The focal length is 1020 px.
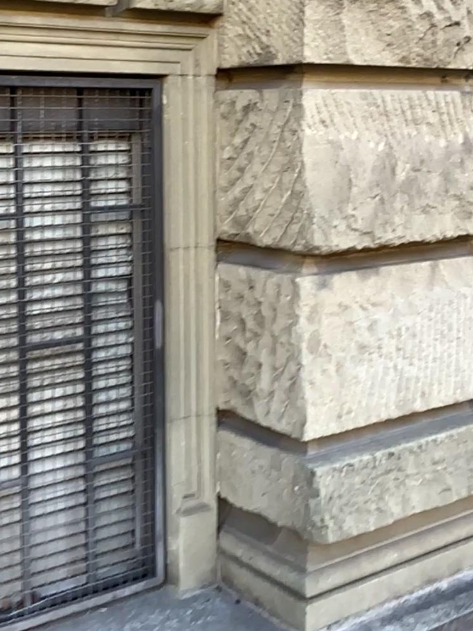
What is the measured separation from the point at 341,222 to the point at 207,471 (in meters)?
0.87

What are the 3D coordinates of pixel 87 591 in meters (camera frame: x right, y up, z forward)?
(-0.43, -0.79, 3.11)

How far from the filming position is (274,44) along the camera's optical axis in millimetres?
2609

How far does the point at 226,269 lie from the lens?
2.86m

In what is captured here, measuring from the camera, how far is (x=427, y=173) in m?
2.92

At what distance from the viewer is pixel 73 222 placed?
291 cm

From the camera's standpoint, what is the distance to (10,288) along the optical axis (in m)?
2.87

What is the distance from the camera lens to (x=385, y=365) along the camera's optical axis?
295cm

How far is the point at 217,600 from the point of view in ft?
10.3

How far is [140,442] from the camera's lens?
3078mm

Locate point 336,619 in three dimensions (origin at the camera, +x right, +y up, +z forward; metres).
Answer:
(0.28, -0.85, 2.98)

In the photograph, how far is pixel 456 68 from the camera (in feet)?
9.48

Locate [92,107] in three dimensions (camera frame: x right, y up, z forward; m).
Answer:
(-0.41, 0.59, 2.84)

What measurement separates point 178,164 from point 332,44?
1.86ft
